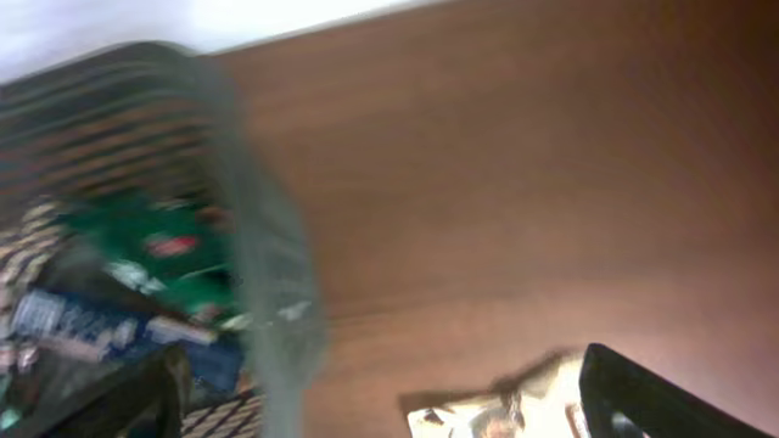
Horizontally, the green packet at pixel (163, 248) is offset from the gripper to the left.
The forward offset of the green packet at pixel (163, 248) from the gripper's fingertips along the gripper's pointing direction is 23.5 centimeters.
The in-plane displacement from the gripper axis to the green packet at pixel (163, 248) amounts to 20.1 centimeters to the left and 10.1 centimeters down.
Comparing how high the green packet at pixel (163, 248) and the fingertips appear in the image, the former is higher.
